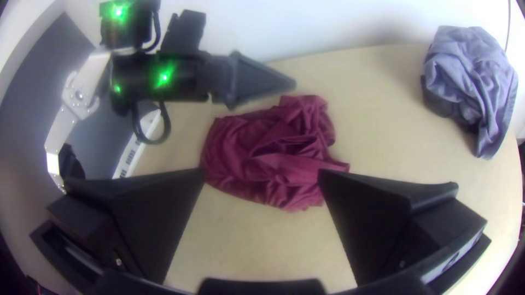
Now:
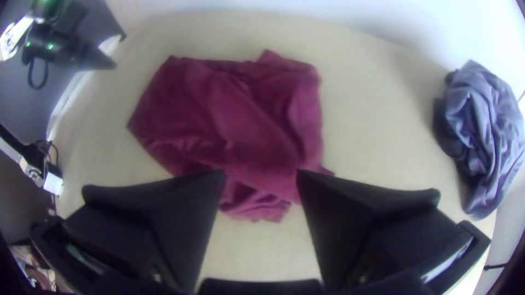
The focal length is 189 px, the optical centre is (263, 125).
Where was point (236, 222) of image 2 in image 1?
[292, 215]
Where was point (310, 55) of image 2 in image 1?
[316, 86]
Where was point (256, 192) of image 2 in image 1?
[301, 187]
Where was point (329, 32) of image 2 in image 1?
[325, 61]
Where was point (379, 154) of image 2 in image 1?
[382, 139]
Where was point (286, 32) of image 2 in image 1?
[294, 73]
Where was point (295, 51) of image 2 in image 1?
[305, 87]
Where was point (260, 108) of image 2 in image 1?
[289, 136]
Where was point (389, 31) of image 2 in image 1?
[374, 36]
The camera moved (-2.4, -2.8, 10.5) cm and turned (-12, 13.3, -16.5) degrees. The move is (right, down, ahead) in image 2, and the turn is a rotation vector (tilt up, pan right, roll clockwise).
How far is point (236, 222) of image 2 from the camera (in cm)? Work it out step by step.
In image 1: (292, 215)
Lens distortion: too large to triangulate
Depth: about 19.4 cm
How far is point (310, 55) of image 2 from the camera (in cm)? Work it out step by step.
In image 1: (316, 86)
Lens distortion: too large to triangulate
Depth: about 31.3 cm
